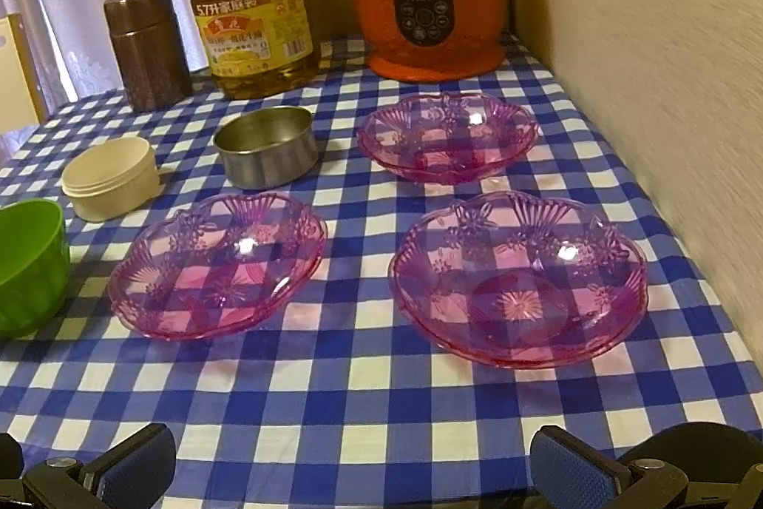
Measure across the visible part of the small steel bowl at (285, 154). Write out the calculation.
Actual size ≈ 9.9 cm
Edges: (222, 161), (313, 134)
Size in pixels = √((313 − 222)² + (161 − 134)²) = 95 px
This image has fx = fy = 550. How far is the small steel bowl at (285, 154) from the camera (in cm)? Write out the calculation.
Distance from the camera = focal length × actual size / size in pixels = 550 × 9.9 / 95 = 57.3 cm
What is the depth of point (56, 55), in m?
1.626
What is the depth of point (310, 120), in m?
0.589
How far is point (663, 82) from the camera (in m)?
0.410
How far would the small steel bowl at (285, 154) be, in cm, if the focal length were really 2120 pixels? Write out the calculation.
Distance from the camera = focal length × actual size / size in pixels = 2120 × 9.9 / 95 = 220.9 cm
